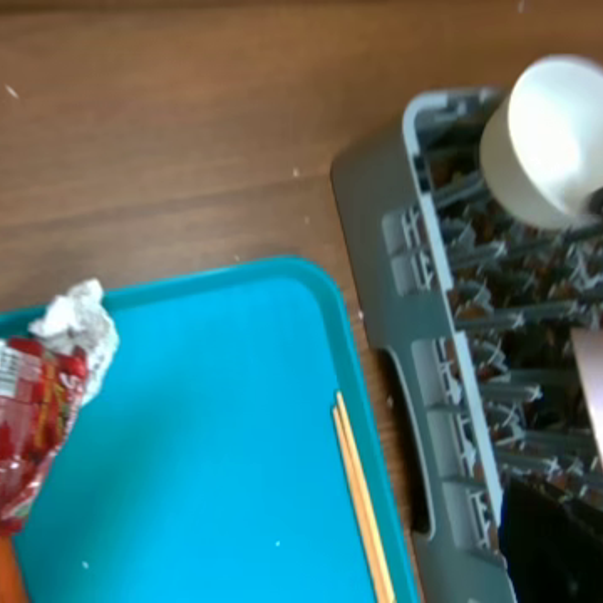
wrist camera vertical offset from the gripper axis to the white cup at pixel column 568, row 141
Answer: 6 millimeters up
Along the gripper's pointing direction, how far is the fingertip plane from the white cup at pixel column 568, row 141?
Answer: 326 millimeters
Is the red snack wrapper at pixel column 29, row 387 leftwards compared to the claw? Answer yes or no.
Answer: yes
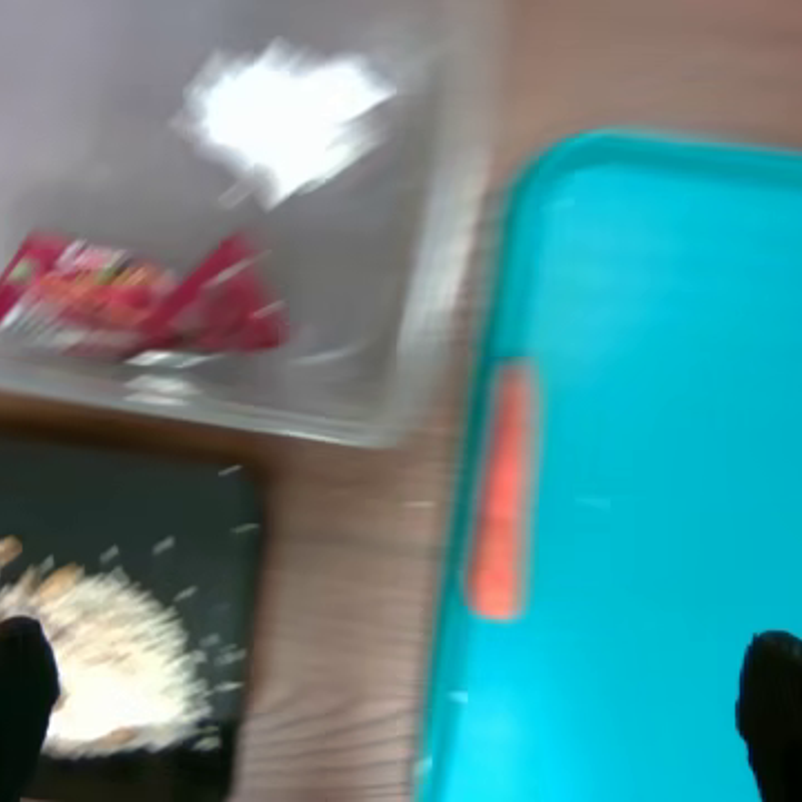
Along the gripper's pointing direction, how far is the fingertip plane from the red snack wrapper?
Answer: 251 millimeters
Is the red snack wrapper leftwards compared to the claw? Answer yes or no.
Answer: yes
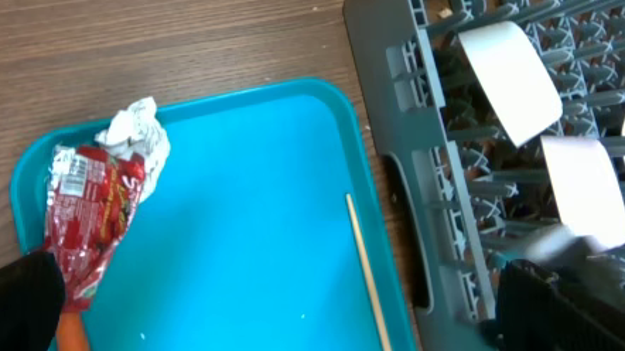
Along the gripper's pointing direction, how far is the fingertip plane from the teal tray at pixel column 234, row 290?
Answer: 224 millimeters
Is the red snack wrapper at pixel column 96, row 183 leftwards compared to the claw? Answer yes or no.
Answer: yes
